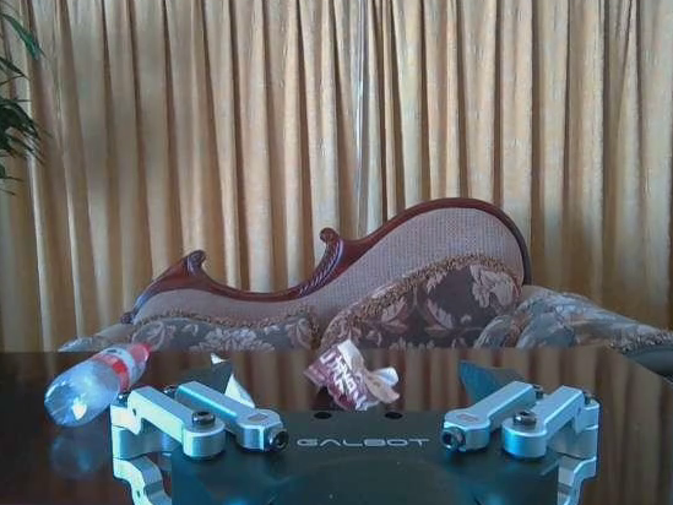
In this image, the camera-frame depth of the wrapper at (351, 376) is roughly 56.1 cm.
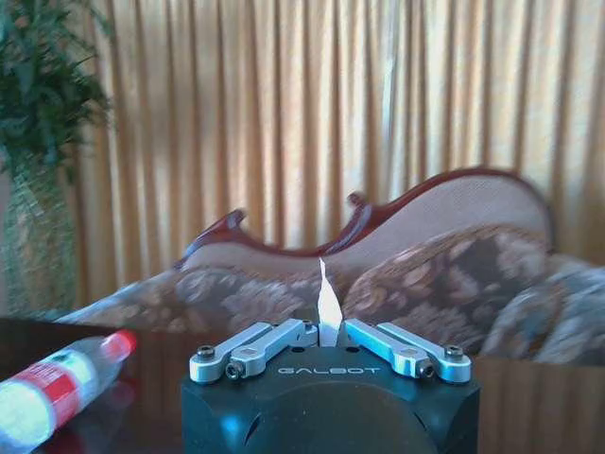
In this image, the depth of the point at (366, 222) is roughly 167.6 cm.
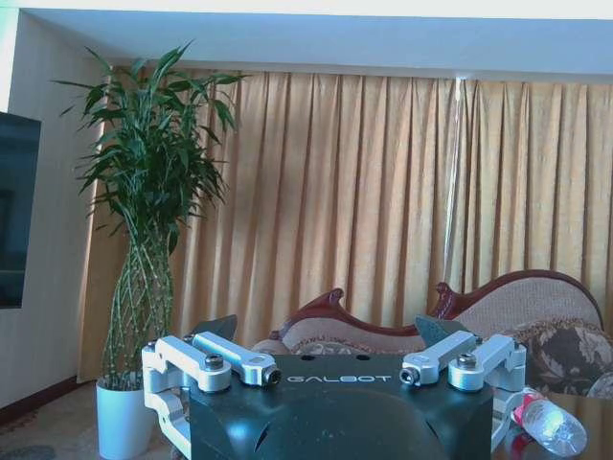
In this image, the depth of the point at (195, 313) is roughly 263.4 cm.
